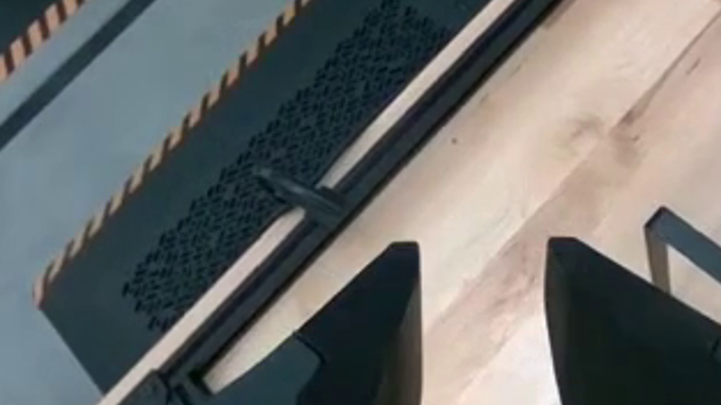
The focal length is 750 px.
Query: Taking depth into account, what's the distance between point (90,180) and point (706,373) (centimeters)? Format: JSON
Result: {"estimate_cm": 191.2}
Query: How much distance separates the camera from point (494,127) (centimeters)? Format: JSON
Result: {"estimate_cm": 52.2}
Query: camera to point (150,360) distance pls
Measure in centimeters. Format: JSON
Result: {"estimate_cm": 53.5}
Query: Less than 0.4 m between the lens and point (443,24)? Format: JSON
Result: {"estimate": false}
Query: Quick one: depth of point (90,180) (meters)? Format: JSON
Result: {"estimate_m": 1.851}
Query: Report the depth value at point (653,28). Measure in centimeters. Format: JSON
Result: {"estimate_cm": 50.5}
